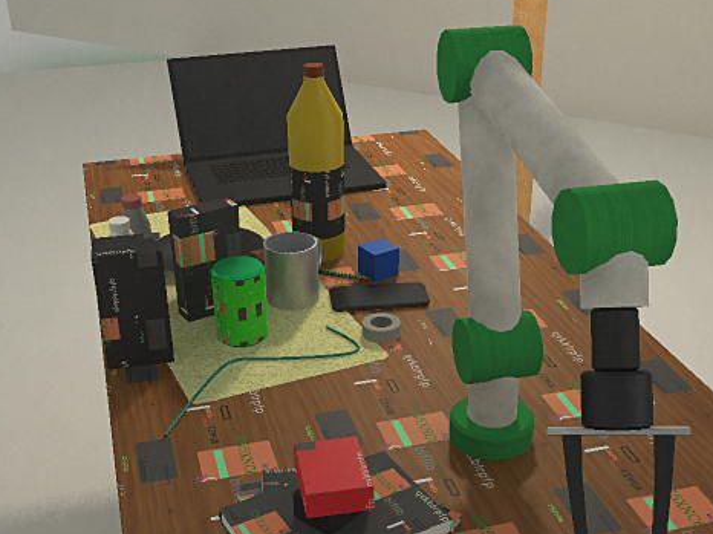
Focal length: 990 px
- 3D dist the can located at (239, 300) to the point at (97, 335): 1.65 meters.
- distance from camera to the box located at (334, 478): 0.92 meters.
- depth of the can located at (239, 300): 1.35 meters.
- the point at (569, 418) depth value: 1.22 meters.
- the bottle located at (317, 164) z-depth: 1.57 meters.
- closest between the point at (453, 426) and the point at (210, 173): The point at (453, 426).
